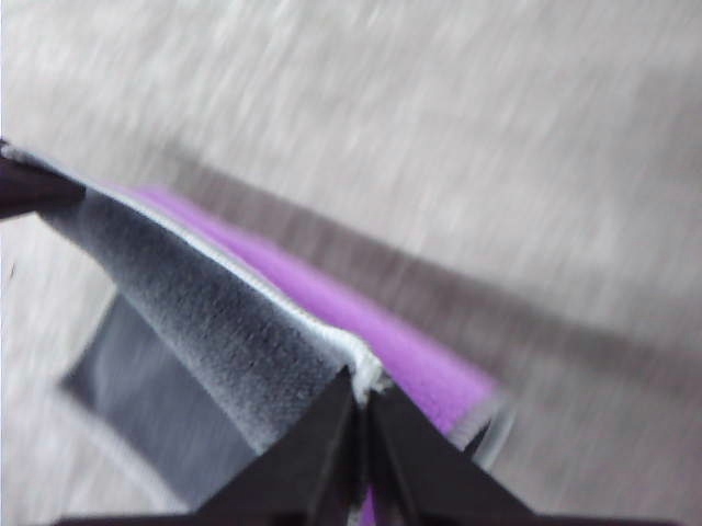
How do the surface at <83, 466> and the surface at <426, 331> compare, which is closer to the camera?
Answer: The surface at <426, 331>
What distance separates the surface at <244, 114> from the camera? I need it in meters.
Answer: 0.27 metres
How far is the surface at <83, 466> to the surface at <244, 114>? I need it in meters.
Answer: 0.20 metres
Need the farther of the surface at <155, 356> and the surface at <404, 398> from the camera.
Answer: The surface at <155, 356>
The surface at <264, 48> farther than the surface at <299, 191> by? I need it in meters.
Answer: 0.05 metres
